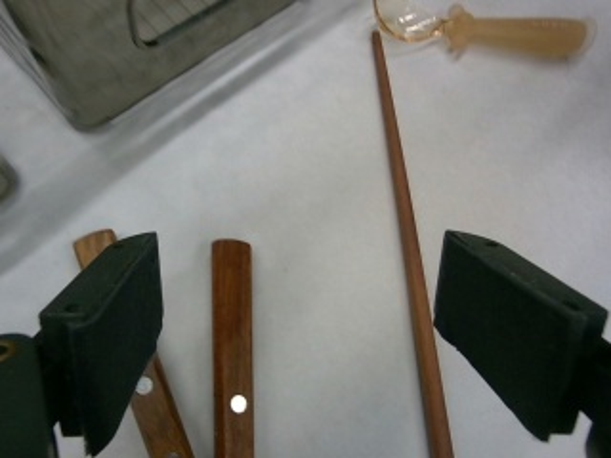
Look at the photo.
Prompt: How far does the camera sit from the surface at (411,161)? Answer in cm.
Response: 20.7

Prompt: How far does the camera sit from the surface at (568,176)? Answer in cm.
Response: 22.7

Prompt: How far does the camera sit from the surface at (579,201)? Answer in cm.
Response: 22.4

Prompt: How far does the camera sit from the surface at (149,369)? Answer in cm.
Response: 14.0

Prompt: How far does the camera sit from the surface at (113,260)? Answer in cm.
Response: 8.1

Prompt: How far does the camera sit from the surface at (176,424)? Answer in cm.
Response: 13.8

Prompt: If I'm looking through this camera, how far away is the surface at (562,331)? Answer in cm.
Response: 7.1

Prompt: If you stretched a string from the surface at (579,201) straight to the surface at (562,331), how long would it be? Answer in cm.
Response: 18.4

